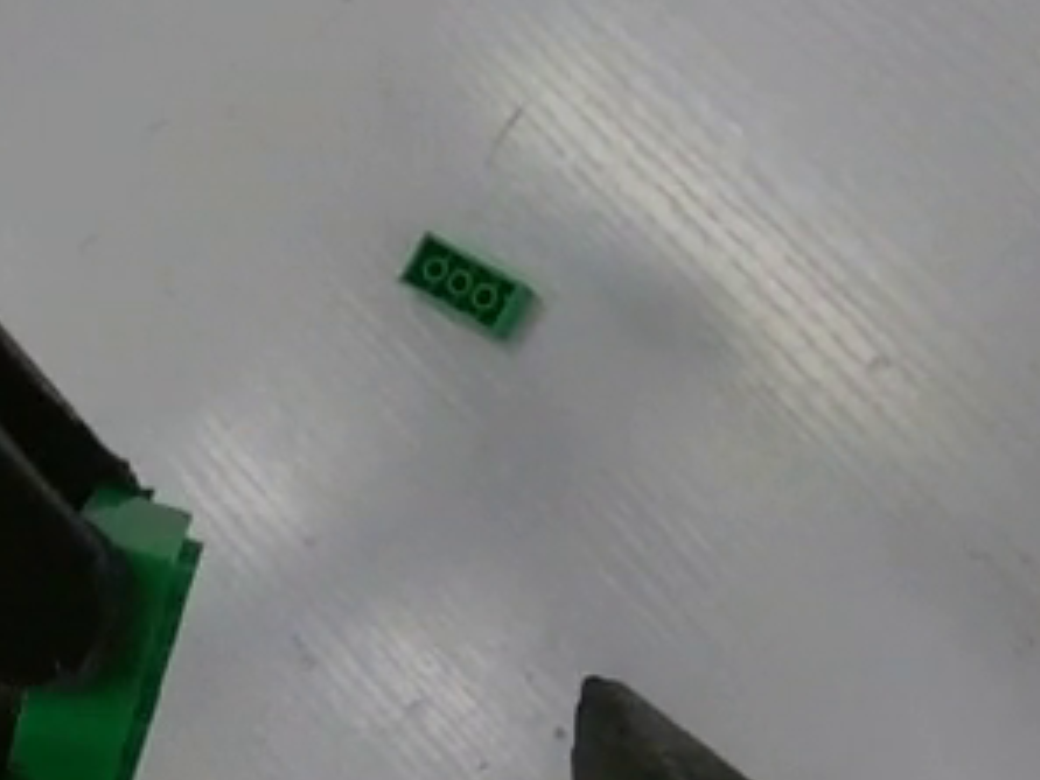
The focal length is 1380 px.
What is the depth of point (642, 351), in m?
0.352
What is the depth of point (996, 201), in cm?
32.0
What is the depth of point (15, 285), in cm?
43.1
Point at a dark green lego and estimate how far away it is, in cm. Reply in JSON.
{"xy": [442, 274], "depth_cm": 36.2}
